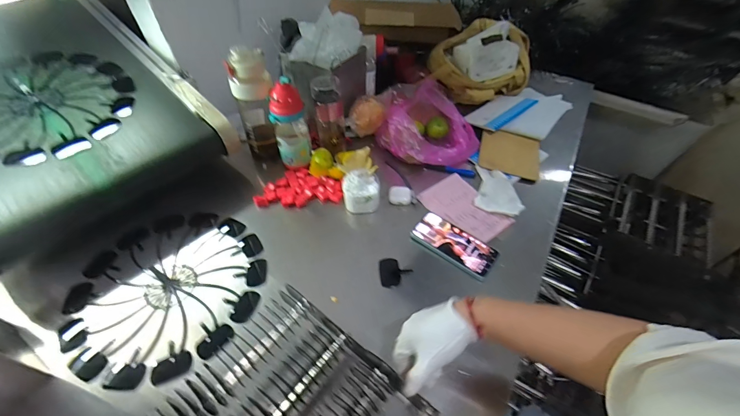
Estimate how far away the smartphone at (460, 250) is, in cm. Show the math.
Edge pixels: (416, 223), (491, 268)
True span across the view ≈ 17.0 cm
Apparent span = sqrt((491 - 416)^2 + (268 - 223)^2) = 87 px
Focal length ≈ 330 px
Depth = focal length * true span / apparent span = 330 * 17.0 / 87 = 64.5 cm
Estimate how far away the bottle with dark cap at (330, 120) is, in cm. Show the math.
Edge pixels: (323, 75), (334, 155)
True span across the view ≈ 18.8 cm
Apparent span = sqrt((334 - 323)^2 + (155 - 75)^2) = 81 px
Depth = focal length * true span / apparent span = 330 * 18.8 / 81 = 76.6 cm
